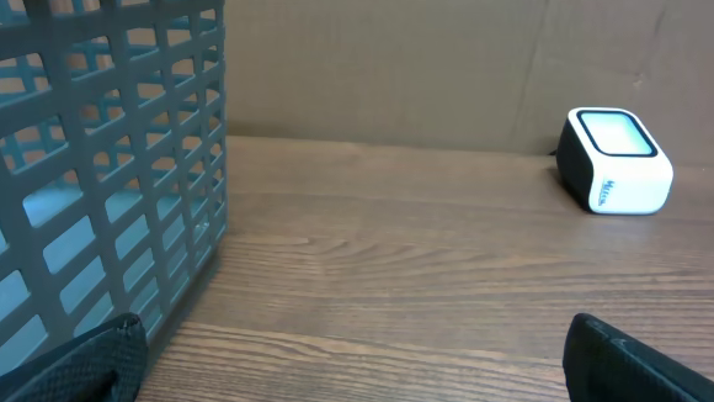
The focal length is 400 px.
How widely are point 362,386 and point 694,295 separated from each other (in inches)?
12.06

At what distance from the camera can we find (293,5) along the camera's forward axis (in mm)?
543

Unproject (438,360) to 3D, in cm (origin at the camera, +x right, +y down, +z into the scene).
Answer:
(5.8, 11.3, 28.5)

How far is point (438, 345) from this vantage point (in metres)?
0.30

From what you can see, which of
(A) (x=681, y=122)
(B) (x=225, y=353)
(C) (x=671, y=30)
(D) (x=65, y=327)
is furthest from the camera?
(A) (x=681, y=122)

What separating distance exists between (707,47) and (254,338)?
0.65 meters

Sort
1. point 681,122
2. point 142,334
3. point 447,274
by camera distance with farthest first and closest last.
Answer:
point 681,122
point 447,274
point 142,334

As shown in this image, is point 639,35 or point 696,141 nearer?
point 639,35

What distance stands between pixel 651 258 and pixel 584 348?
396 mm

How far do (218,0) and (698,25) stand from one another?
586mm

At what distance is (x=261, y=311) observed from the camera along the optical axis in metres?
0.32

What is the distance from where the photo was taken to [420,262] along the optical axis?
0.38m

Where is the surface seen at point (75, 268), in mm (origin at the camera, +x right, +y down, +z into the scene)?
(-119, 28, 165)

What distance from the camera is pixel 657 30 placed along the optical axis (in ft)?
1.68

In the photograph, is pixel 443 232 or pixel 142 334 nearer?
pixel 142 334

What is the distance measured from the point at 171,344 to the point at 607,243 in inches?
16.42

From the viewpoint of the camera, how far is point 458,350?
0.29 meters

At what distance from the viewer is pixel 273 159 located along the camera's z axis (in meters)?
0.56

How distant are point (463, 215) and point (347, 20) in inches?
12.21

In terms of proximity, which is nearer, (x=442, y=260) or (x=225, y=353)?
(x=225, y=353)

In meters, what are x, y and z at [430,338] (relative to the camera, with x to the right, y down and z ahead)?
(0.055, 0.103, 0.302)

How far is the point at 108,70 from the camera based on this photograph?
164 millimetres

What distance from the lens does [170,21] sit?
0.671 ft
